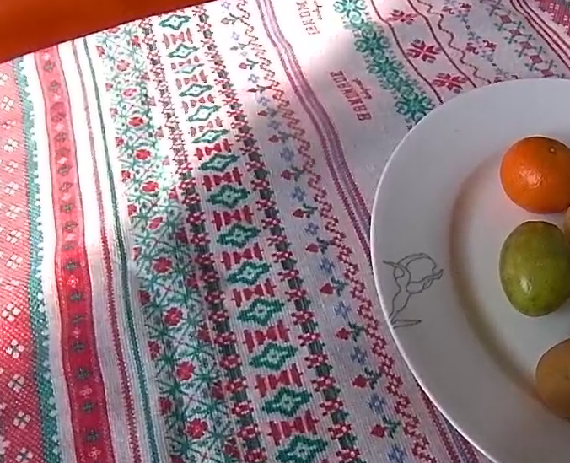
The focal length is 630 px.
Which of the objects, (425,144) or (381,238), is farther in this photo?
(425,144)

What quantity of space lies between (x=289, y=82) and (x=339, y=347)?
0.470ft

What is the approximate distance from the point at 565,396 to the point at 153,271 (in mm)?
156

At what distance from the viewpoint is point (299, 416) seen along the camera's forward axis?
204mm

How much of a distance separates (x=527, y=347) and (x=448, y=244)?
0.049 m

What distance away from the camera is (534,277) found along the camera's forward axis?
0.202 metres

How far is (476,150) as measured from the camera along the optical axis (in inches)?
10.21

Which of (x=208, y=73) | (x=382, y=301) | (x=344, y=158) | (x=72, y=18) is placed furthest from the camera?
(x=72, y=18)

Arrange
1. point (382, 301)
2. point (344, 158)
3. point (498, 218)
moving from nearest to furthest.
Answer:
point (382, 301)
point (498, 218)
point (344, 158)

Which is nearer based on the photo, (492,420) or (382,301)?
(492,420)

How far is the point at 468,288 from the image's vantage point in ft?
0.728

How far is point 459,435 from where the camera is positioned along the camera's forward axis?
19.4 cm

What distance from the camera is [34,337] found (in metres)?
0.229

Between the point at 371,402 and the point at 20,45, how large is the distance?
279 millimetres

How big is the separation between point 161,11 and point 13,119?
104 millimetres

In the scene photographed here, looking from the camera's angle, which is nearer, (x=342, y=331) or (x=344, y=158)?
(x=342, y=331)

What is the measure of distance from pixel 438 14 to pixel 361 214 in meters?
0.146

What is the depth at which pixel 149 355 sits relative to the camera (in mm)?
220

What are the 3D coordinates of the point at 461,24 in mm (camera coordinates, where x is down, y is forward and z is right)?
(-116, 325, 96)

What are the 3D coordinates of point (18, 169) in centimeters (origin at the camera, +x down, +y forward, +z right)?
(-3.3, 28.5, -12.7)

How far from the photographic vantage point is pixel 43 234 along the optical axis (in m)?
0.259

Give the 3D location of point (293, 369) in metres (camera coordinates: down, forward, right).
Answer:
(0.048, 0.214, 0.003)

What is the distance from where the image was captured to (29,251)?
254mm
